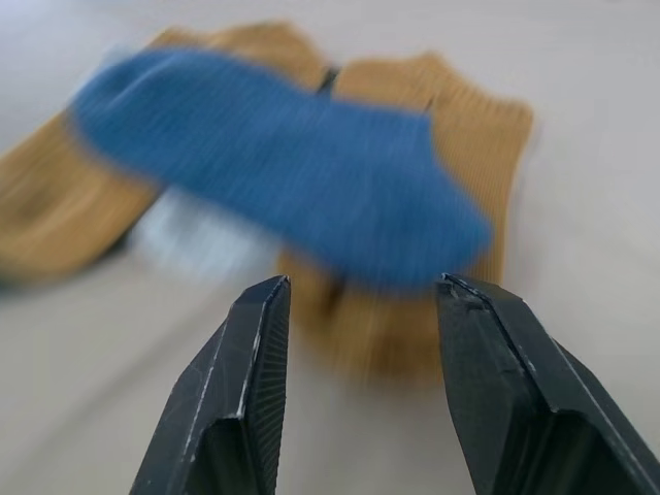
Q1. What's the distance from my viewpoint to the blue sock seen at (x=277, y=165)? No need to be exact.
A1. The blue sock seen at (x=277, y=165) sits about 14 cm away.

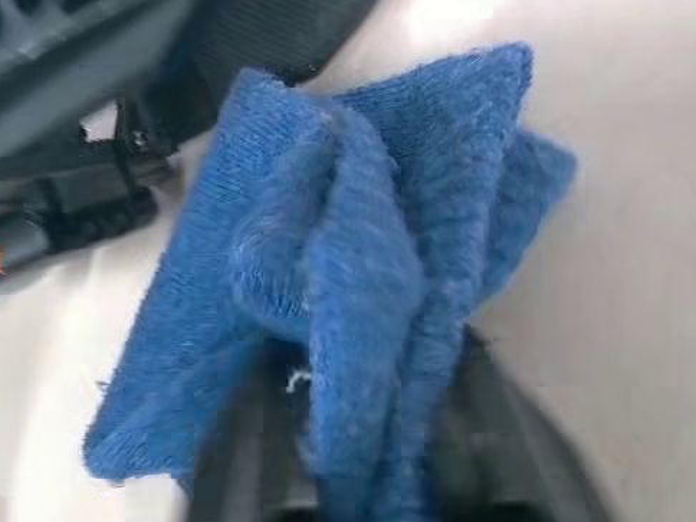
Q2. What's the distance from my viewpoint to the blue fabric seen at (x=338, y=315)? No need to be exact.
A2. The blue fabric seen at (x=338, y=315) sits about 6 cm away.

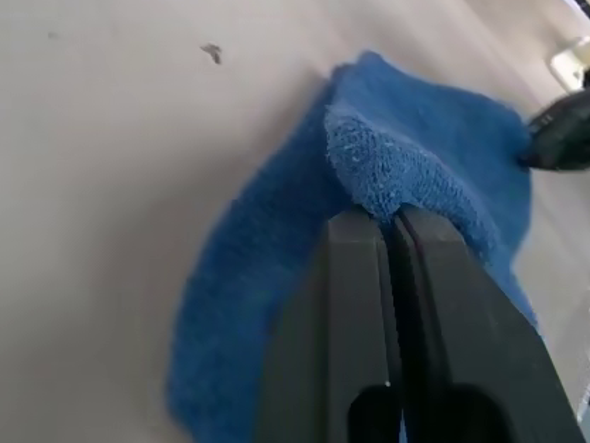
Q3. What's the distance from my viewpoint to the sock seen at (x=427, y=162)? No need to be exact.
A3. The sock seen at (x=427, y=162) sits about 11 cm away.

